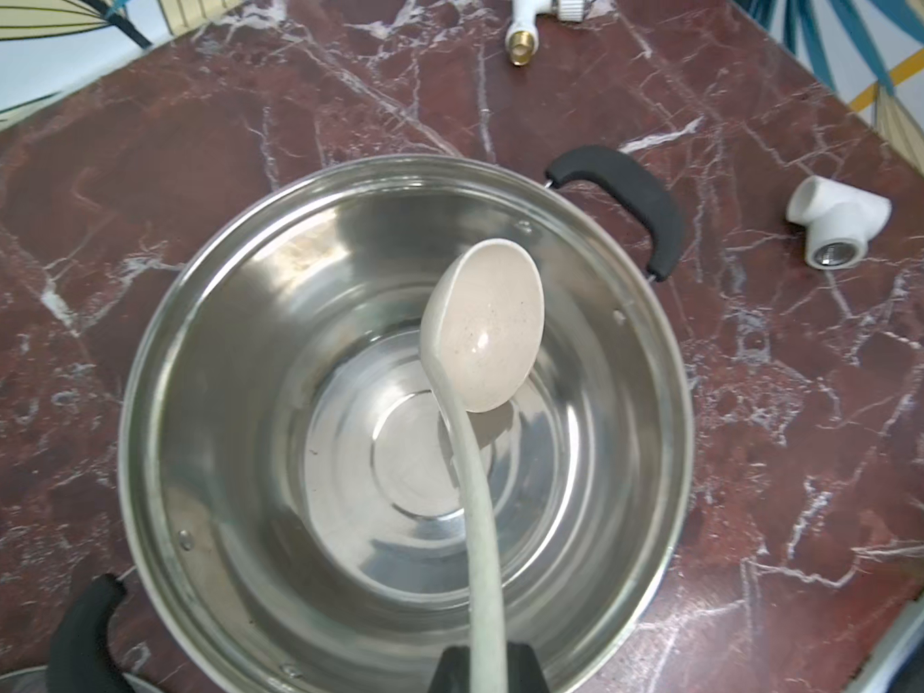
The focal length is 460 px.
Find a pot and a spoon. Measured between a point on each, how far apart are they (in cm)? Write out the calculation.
Pot: pixel (293, 517), depth ≈ 27.7 cm
Spoon: pixel (483, 315), depth ≈ 25.3 cm
Offset across the image ≈ 15.9 cm
Depth offset = 27.7 - 25.3 = 2.4 cm
Straight-line distance = sqrt(offset across the image^2 + depth offset^2) = sqrt(15.9^2 + 2.4^2) = 16.1 cm
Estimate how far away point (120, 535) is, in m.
0.300
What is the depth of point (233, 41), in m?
0.406
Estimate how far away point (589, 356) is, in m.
0.286
